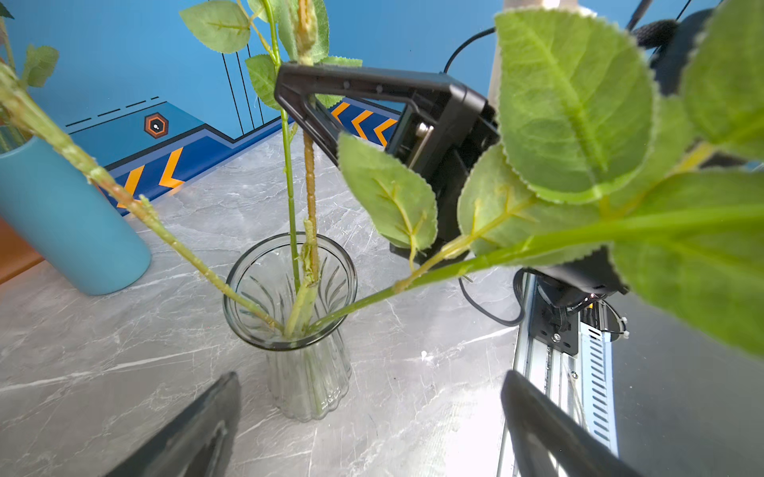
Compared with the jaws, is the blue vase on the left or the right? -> left
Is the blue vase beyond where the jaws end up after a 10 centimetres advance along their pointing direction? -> yes
